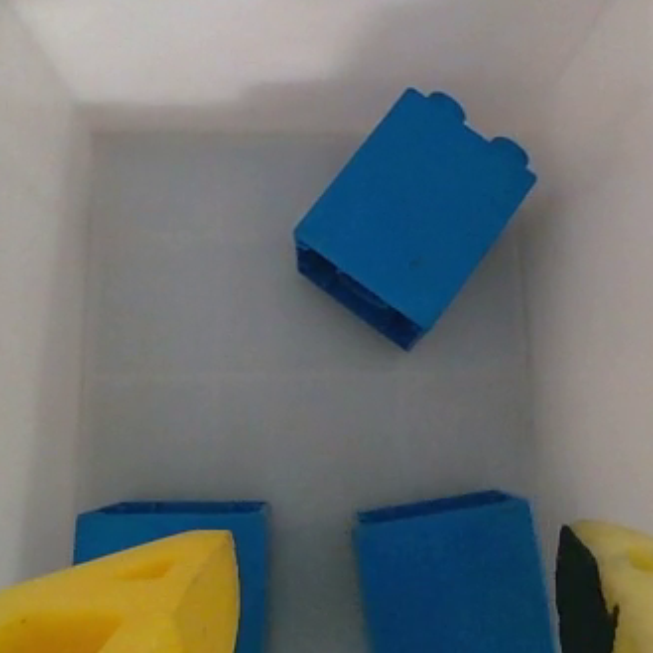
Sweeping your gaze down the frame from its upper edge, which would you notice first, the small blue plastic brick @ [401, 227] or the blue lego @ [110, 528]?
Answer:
the small blue plastic brick
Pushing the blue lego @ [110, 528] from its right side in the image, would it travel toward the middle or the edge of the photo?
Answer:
the edge
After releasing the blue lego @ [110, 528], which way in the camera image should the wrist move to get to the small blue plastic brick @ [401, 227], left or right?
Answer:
right
